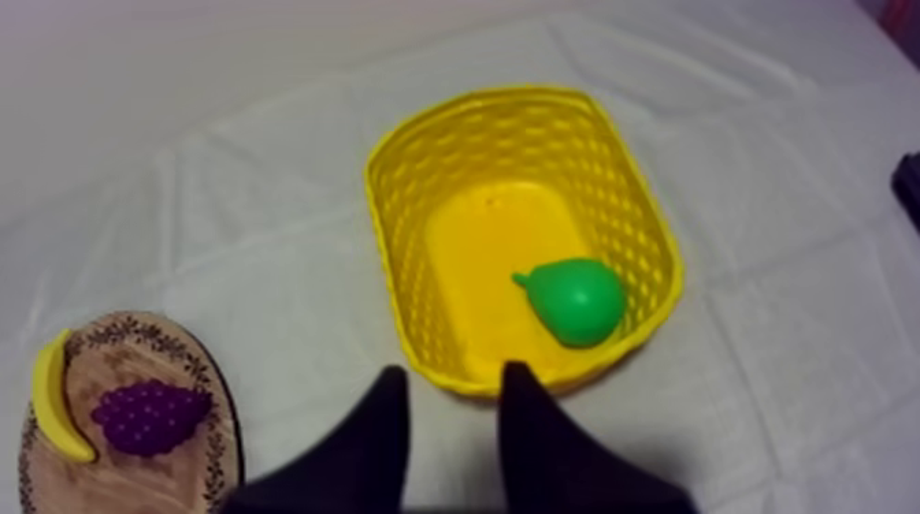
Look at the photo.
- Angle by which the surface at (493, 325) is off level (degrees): 1
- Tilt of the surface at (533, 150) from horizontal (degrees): 78
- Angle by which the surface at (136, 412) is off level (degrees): 19
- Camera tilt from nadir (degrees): 28
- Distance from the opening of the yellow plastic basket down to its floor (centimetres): 10.2
